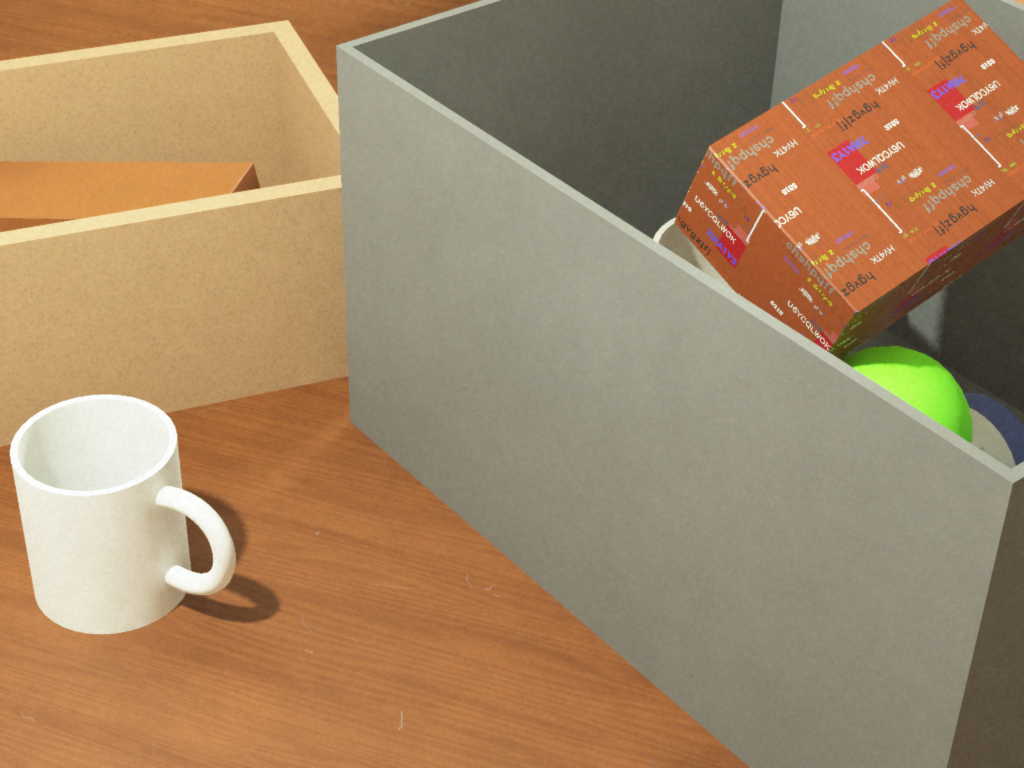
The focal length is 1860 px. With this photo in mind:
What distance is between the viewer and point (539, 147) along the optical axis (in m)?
0.976

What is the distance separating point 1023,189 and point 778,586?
219 mm

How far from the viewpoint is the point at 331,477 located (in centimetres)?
95.6

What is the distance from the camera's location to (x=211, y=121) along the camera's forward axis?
112.0 centimetres

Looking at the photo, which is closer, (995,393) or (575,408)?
(575,408)

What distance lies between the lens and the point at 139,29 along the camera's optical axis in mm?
1372

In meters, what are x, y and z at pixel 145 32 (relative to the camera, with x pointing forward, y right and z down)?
(1.368, -0.270, -0.259)

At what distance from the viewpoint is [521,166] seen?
2.551 ft

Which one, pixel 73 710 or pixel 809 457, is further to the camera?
pixel 73 710

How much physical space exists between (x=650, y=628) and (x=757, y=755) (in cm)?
7.4

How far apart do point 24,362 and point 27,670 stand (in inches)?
7.04

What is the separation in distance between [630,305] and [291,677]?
238mm

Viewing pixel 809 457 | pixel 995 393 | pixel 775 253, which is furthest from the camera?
pixel 995 393

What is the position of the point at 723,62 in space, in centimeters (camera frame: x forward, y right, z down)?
(103.6, 11.8, -17.9)

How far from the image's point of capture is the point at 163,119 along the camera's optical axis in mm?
1108

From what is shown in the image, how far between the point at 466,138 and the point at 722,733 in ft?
0.924

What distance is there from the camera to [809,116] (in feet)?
2.676

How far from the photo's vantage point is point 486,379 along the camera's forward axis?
86.3cm

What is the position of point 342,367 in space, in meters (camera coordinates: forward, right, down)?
(1.023, -0.093, -0.009)

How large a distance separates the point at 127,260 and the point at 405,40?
183 millimetres

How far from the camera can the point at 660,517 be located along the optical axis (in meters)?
0.788

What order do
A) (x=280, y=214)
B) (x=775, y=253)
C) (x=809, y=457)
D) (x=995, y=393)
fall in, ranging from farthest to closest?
1. (x=995, y=393)
2. (x=280, y=214)
3. (x=775, y=253)
4. (x=809, y=457)
